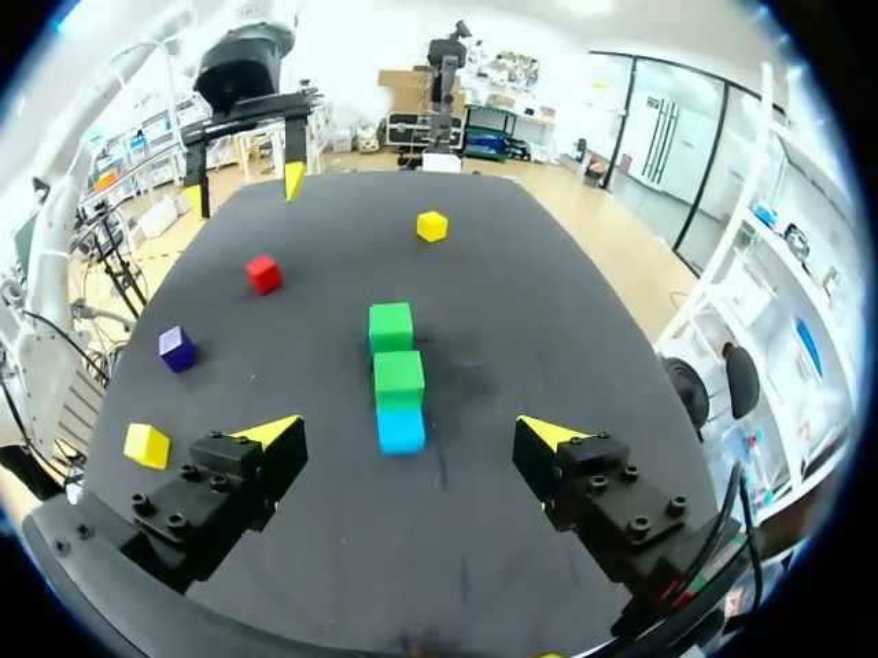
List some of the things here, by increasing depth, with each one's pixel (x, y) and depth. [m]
green cube: [399, 383], 0.174 m
blue cube: [402, 431], 0.183 m
purple cube: [176, 348], 0.204 m
green cube: [391, 329], 0.204 m
red cube: [264, 273], 0.290 m
yellow cube: [432, 226], 0.382 m
cardboard box: [409, 89], 2.658 m
cardboard box: [495, 100], 3.181 m

